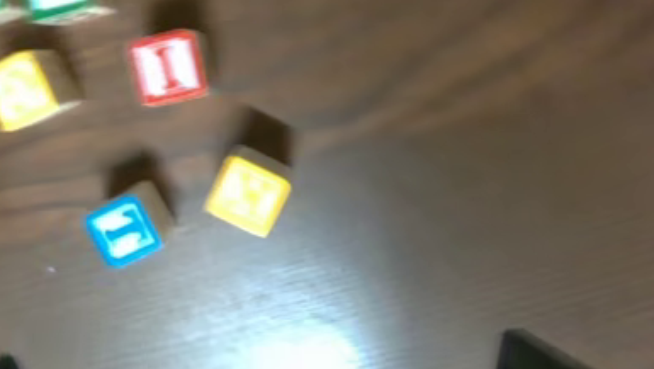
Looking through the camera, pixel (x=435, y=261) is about 11.9 in away.
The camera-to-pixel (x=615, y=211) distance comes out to 11.8 in.
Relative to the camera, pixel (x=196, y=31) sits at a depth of 10.6 in.
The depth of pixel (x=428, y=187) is 11.6 in.
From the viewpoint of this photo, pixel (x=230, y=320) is 12.1 in away.
